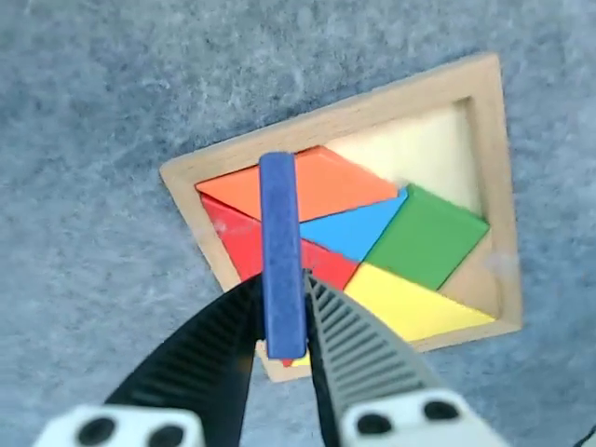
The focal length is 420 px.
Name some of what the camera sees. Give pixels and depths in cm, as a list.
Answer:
- tray (491, 186): 15.4 cm

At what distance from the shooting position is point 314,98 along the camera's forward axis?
148 millimetres

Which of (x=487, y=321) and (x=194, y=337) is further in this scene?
(x=487, y=321)

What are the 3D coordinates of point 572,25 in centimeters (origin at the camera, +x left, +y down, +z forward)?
(-8.9, -6.3, 13.5)

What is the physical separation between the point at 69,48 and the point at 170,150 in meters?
0.046

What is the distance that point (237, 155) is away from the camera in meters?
0.150

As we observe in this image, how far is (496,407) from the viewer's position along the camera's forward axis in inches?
8.89

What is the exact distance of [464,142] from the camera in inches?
5.91

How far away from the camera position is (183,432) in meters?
0.073

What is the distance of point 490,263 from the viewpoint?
171 millimetres

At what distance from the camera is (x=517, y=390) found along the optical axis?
0.720ft

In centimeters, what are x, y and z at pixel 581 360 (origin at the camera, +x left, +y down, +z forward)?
(-14.0, 6.8, 20.7)

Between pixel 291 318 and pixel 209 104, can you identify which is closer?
pixel 291 318

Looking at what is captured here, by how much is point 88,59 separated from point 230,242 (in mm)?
81

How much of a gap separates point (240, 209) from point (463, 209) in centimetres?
8.5

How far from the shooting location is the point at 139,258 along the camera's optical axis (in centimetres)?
18.2

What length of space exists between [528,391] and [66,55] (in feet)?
0.843

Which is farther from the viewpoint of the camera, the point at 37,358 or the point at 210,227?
the point at 37,358
